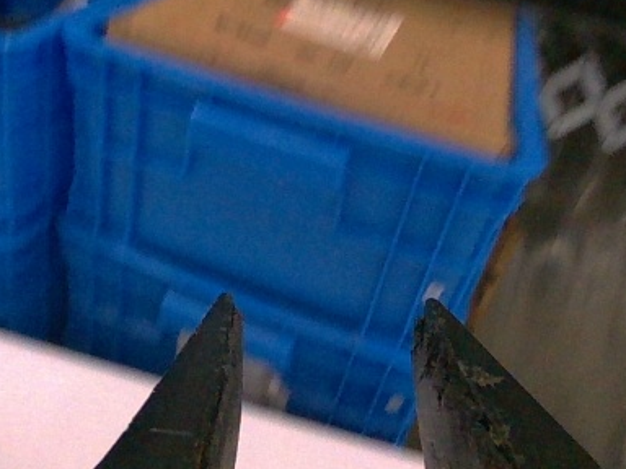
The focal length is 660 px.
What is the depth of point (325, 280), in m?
0.456
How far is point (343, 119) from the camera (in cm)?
39.6
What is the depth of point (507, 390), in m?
0.077
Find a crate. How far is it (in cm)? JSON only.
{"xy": [136, 305], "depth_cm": 51.8}
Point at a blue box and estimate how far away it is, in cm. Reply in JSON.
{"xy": [343, 219], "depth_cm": 42.7}
